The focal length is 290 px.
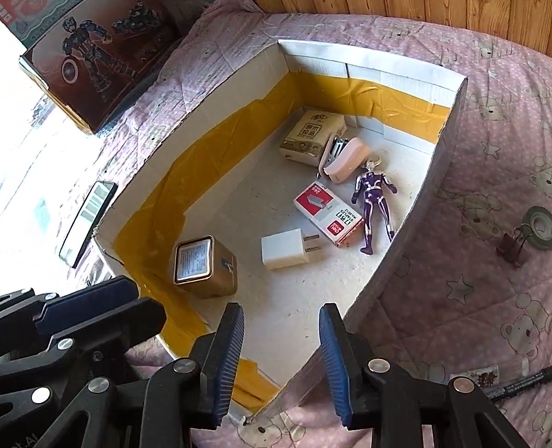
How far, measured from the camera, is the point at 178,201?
305mm

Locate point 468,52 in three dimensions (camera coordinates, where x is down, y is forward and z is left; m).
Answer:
(-0.314, 0.363, -0.341)

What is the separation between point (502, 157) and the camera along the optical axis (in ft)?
0.861

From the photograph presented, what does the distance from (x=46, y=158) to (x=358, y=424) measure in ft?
3.770

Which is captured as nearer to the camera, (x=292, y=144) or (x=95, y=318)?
(x=95, y=318)

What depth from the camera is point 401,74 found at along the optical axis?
0.765 feet

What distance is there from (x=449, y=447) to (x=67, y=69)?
867 millimetres

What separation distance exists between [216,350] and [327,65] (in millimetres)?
307

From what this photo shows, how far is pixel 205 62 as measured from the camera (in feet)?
1.940

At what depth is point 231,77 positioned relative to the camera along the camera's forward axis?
28.0cm

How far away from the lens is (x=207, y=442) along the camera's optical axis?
0.224 metres

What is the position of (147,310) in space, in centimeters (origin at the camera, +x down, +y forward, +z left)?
(3.7, 11.3, 5.6)

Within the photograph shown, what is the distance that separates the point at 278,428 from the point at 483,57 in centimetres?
62.2

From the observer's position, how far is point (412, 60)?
0.694 feet

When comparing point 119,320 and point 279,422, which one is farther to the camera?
point 279,422

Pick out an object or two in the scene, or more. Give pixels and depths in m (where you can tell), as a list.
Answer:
- binder clip (510, 245): 0.212 m
- small card (479, 376): 0.177 m
- black marker (529, 381)
- gold tin (201, 266): 0.264 m
- white charger (287, 248): 0.276 m
- white cardboard box (419, 206)

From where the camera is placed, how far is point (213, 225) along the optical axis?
0.348 meters

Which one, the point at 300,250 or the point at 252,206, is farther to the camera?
the point at 252,206
